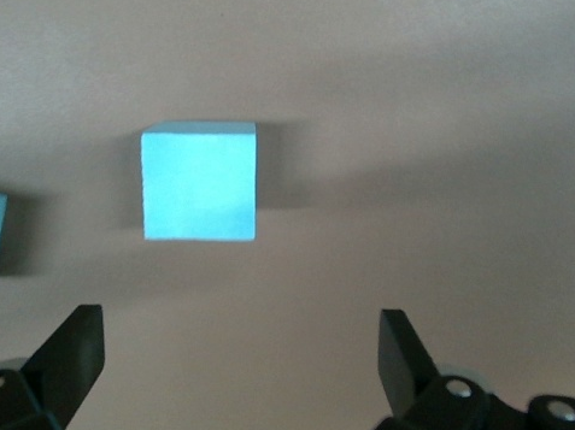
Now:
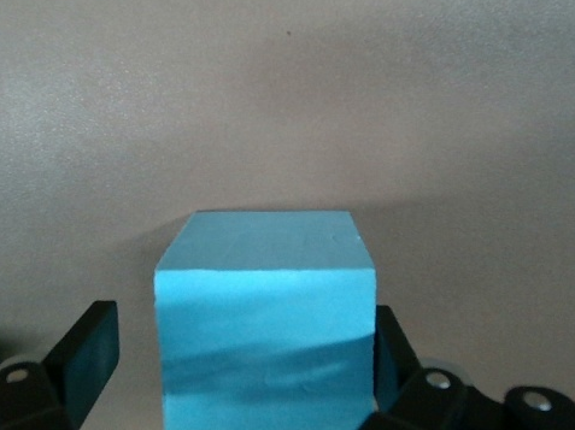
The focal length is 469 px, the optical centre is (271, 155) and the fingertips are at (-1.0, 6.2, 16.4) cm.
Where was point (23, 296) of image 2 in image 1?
[48, 166]
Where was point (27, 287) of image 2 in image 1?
[51, 160]
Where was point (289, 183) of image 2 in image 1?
[219, 106]
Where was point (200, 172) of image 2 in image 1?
[165, 96]
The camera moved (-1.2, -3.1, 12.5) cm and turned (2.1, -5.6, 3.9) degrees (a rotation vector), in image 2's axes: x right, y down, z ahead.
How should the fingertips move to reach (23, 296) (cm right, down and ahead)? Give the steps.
In image 1: (48, 166)
Lens distortion: small
Without the rotation = (48, 166) rotated by (-2.1, 5.6, -3.9) degrees = (103, 195)
Shift in y = 195 - 296 = -101 px
Pixels from centre = 195 - 155 = 40 px
Depth = (focal length * move down - pixels from centre * move ahead) / shift = (469 * (-3.1) - 40 * 12.5) / (-101) = (-1453.9 - 500) / (-101) = -1953.9 / (-101) = 19.3 cm
Right of the camera = (x - centre x) * depth / focal length = (23 - 271) * 19.3 / 469 = -10.2 cm
Down from the camera = (y - centre y) * depth / focal length = (296 - 155) * 19.3 / 469 = 5.8 cm
Offset = (right, down, depth) - fingertips = (-10.2, 5.8, 19.3) - (-1.0, 6.2, 16.4) = (-9.2, -0.4, 2.9) cm
Between the fingers? no
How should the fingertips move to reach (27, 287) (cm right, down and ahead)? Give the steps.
In image 1: (51, 160)
Lens distortion: small
Without the rotation = (51, 160) rotated by (-2.1, 5.6, -3.9) degrees = (106, 190)
Shift in y = 190 - 287 = -97 px
Pixels from centre = 190 - 155 = 35 px
Depth = (focal length * move down - pixels from centre * move ahead) / shift = (469 * (-3.1) - 35 * 12.5) / (-97) = (-1453.9 - 437.5) / (-97) = -1891.4 / (-97) = 19.5 cm
Right of the camera ≈ -10.3 cm
Down from the camera ≈ 5.5 cm
Offset = (right, down, depth) - fingertips = (-10.3, 5.5, 19.5) - (-1.0, 6.2, 16.4) = (-9.3, -0.7, 3.1) cm
Between the fingers? no
